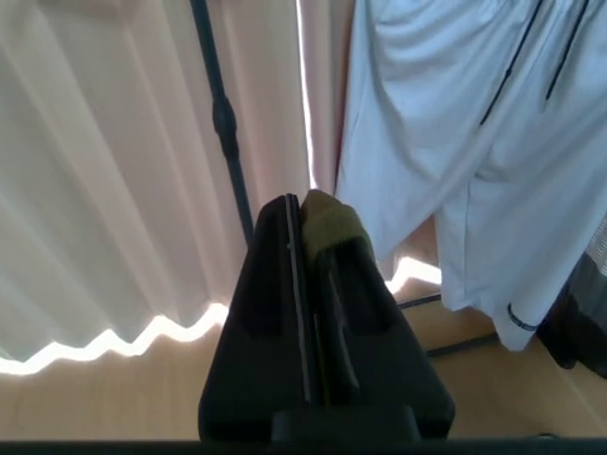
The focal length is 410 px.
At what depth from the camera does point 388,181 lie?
0.93 m

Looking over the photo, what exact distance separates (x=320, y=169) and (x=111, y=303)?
27.70 inches

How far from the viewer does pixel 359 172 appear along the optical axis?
92.2 cm

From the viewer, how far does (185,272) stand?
1133mm

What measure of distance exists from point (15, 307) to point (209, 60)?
36.44 inches

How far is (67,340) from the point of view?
3.997ft

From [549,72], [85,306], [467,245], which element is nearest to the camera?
[549,72]

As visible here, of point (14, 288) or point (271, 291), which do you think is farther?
point (14, 288)

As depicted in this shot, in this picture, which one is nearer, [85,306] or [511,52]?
[511,52]

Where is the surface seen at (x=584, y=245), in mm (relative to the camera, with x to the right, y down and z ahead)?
(481, 32, 753)

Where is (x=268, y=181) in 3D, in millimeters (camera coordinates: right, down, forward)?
(-85, -111, 996)

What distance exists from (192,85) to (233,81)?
0.10 m

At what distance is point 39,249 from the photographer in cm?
90.7

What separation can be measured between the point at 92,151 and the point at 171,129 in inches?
6.29

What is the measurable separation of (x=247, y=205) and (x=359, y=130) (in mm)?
287

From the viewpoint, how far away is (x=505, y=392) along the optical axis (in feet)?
3.71

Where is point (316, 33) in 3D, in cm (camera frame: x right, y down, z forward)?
(2.1, -33.2, 71.5)

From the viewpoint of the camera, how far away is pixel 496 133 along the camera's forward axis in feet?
2.33

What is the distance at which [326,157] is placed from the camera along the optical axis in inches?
36.02

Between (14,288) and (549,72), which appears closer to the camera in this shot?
(549,72)

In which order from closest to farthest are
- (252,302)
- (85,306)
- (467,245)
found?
(252,302), (467,245), (85,306)

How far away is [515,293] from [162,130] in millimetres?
818

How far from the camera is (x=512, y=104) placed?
2.175ft
